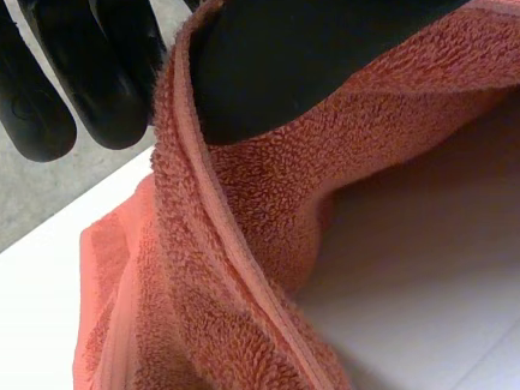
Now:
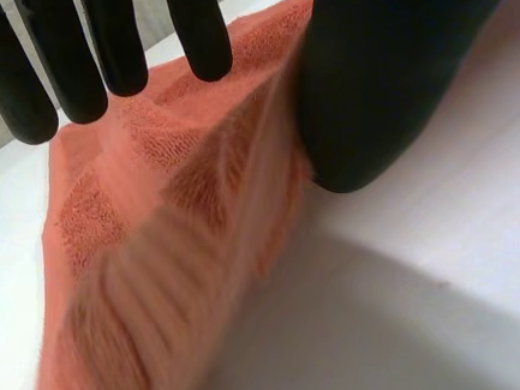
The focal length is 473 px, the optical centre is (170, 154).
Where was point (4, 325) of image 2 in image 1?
out of view
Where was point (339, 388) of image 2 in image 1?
out of view
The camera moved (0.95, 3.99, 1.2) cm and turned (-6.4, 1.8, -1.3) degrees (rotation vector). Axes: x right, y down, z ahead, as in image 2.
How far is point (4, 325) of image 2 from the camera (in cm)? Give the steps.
Same point in image 1: out of view, so can't triangulate
Depth by eye ≈ 21.9 cm
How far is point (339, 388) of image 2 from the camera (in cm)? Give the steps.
Same point in image 1: out of view, so can't triangulate
Depth by eye ≈ 12.4 cm
